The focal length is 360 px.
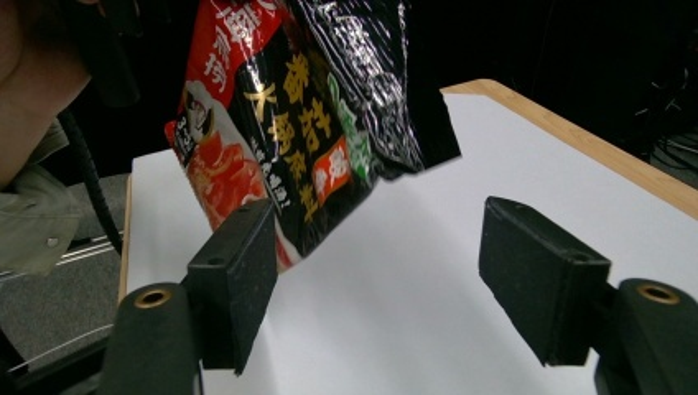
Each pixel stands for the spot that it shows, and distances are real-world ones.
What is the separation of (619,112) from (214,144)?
5.542 feet

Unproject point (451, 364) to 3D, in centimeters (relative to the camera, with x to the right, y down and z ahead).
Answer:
(7.3, 11.7, 25.0)

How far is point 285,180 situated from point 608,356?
149 mm

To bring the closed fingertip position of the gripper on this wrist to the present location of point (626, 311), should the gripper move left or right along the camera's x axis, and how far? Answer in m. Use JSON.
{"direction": "right", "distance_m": 0.039}

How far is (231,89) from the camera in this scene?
0.638 ft

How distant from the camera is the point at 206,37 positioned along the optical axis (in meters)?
0.199

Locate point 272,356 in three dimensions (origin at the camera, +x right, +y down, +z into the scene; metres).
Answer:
(-0.055, 0.116, 0.259)

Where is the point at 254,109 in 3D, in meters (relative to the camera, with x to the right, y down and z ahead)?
(-0.048, -0.045, 0.184)

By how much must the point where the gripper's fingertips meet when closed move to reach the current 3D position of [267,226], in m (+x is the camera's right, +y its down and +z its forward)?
(-0.029, 0.001, -0.022)

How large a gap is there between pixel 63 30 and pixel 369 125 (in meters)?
0.212

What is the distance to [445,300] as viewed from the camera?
28.8cm

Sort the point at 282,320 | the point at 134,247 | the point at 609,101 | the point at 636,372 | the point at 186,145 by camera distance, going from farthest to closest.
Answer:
1. the point at 609,101
2. the point at 134,247
3. the point at 282,320
4. the point at 186,145
5. the point at 636,372

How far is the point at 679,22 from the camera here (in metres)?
1.187

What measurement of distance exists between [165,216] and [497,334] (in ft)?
1.088

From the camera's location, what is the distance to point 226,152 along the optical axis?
0.717ft

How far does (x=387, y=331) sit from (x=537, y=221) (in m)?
0.211

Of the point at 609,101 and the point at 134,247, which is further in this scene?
the point at 609,101

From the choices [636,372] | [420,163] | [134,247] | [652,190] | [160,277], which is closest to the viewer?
[636,372]

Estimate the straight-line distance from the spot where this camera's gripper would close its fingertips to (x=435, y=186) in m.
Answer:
0.293

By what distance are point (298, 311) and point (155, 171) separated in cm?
27.2

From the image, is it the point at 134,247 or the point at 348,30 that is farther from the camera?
the point at 134,247

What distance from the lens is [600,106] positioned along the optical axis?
1.426m

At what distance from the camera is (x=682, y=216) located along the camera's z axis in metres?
0.345

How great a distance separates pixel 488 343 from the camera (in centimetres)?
26.0

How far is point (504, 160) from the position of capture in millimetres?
420

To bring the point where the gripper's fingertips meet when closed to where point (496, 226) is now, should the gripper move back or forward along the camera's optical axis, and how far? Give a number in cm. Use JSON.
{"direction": "back", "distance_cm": 2.1}

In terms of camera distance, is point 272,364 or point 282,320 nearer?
point 272,364
